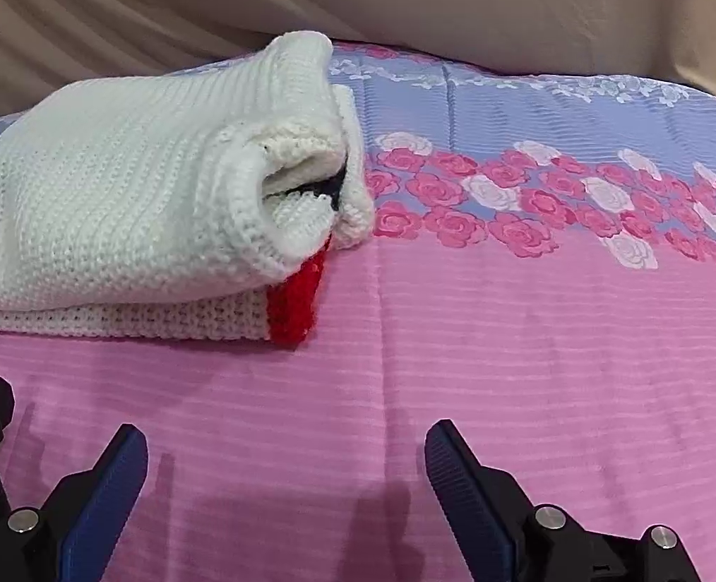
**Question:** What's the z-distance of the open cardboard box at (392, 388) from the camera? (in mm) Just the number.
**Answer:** not in this picture

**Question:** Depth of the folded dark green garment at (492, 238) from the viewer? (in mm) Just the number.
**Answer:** not in this picture

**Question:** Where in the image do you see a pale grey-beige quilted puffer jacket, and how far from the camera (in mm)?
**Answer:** not in this picture

